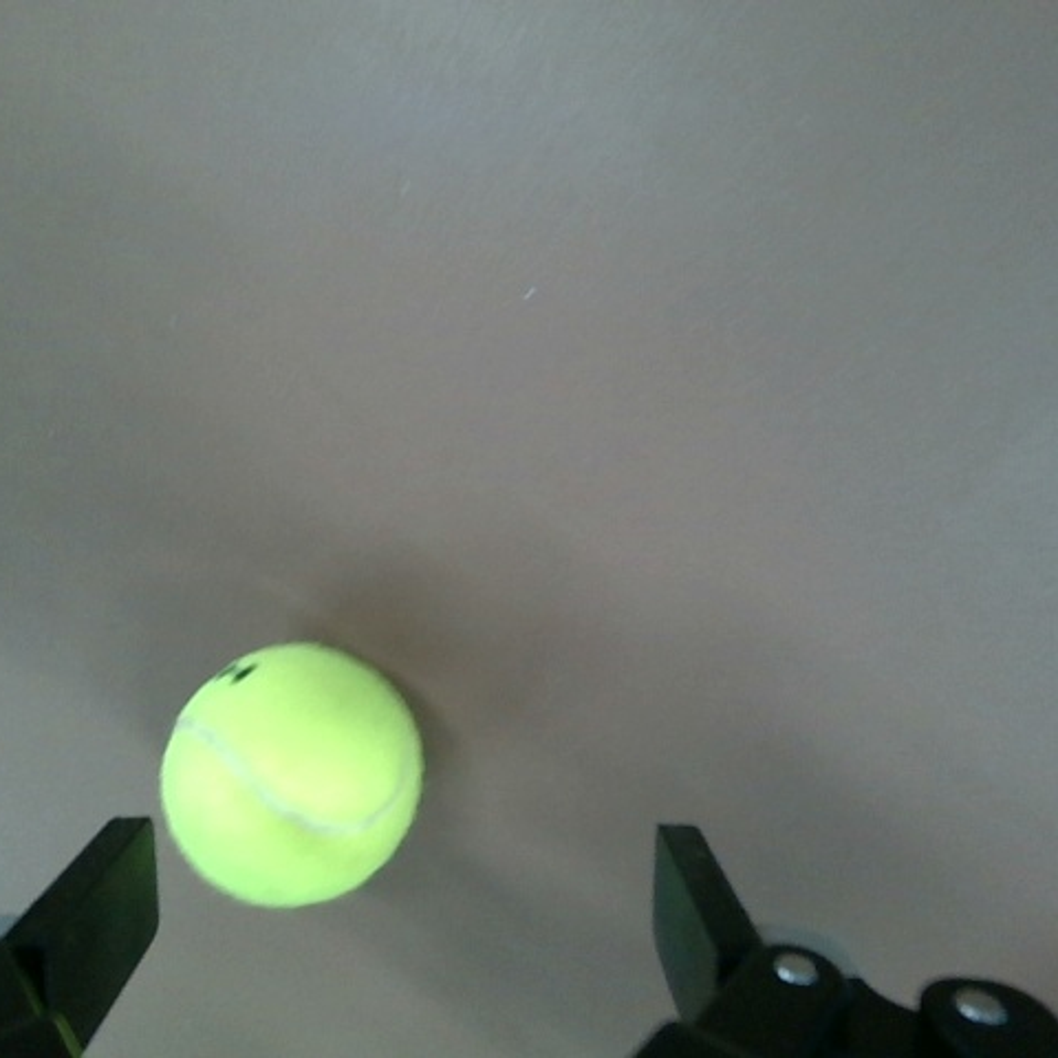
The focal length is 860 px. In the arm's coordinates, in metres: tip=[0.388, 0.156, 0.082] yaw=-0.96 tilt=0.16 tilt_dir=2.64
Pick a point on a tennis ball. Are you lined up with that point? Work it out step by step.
Tennis ball: pixel (294, 754)
Spot straight below the gripper: (469, 683)
Error right in the image ≈ -0.033 m
Error up in the image ≈ 0.004 m
Image right, in the arm's axes = (cos(yaw), sin(yaw)) = (cos(-0.96), sin(-0.96)) = (0.574, -0.819)
Image up, in the arm's axes = (-sin(yaw), cos(yaw)) = (0.819, 0.574)
Move = error right × image right + error up × image up = -0.033 × (0.574, -0.819) + 0.004 × (0.819, 0.574) = (-0.016, 0.029) m
Goal = tip + move = (0.388, 0.156) + (-0.016, 0.029) = (0.372, 0.185) m
Length of the move = √((-0.016)² + 0.029²) = 0.033 m
Lined up (within 0.02 m)? 0.033 ≥ 0.02, so no
